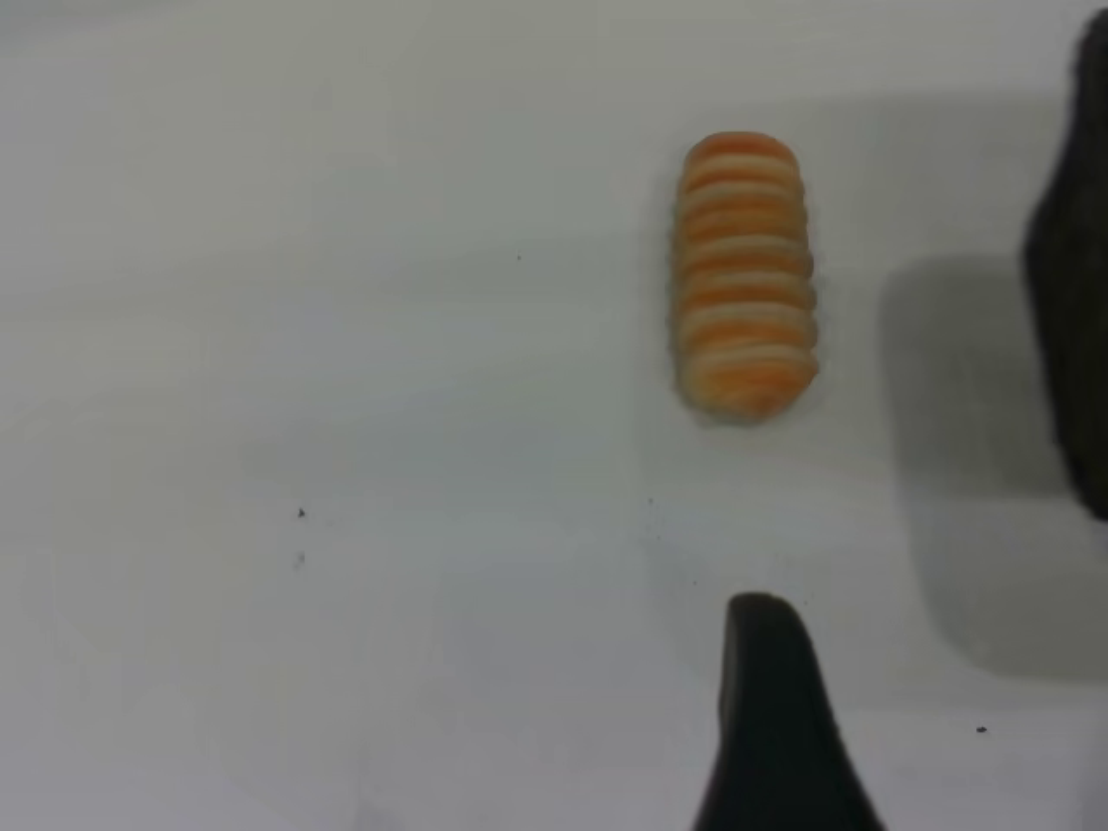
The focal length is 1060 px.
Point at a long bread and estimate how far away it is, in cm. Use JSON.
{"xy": [747, 277], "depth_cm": 47.9}
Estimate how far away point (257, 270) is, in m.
0.519
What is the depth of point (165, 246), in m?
0.524
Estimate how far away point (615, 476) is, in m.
0.479
